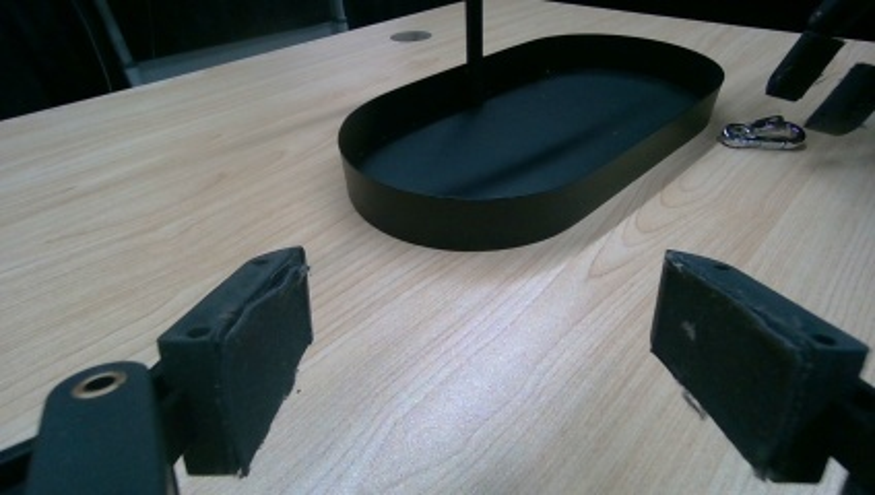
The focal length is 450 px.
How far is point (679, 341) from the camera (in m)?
0.084
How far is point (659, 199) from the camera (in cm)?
24.6
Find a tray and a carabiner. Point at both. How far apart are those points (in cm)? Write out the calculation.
Tray: pixel (496, 211), depth ≈ 20.6 cm
Carabiner: pixel (762, 130), depth ≈ 28.6 cm
Offset across the image ≈ 19.1 cm
Depth offset = 28.6 - 20.6 = 8.0 cm
Straight-line distance = √(offset across the image² + depth offset²) = √(19.1² + 8.0²) = 20.7 cm
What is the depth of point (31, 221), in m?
0.257
